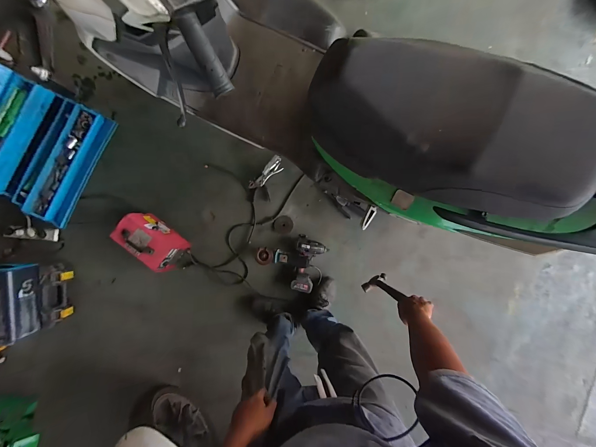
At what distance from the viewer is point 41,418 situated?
129.5cm

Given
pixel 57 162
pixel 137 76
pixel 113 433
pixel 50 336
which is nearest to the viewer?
pixel 137 76

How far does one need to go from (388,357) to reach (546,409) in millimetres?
965

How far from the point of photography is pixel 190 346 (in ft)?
4.328

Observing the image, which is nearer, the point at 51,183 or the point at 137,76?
the point at 137,76

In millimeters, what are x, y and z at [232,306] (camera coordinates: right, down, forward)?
(-342, 433, 1317)

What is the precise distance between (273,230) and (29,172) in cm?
111.1

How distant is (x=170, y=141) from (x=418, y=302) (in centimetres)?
129.3

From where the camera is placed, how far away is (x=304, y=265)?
128.2 cm

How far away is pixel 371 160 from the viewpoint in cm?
63.4

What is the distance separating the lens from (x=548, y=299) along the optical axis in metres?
1.385

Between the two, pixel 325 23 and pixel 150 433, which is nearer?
pixel 150 433

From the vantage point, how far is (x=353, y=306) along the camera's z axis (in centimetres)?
130.0

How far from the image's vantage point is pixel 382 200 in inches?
28.43

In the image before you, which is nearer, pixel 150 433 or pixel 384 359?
pixel 150 433

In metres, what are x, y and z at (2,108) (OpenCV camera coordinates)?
(-1.258, -0.491, 1.075)

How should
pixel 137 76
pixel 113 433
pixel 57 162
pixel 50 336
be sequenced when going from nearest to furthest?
pixel 137 76, pixel 57 162, pixel 50 336, pixel 113 433

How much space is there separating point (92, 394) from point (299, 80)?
1.938 meters

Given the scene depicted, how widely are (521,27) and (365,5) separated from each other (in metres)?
0.839

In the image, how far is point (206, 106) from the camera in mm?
947

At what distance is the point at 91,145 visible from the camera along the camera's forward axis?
1.123 m

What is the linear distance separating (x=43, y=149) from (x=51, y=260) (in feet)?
1.688

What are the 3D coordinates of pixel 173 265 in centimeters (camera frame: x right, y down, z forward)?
(-60.2, 20.2, 121.9)
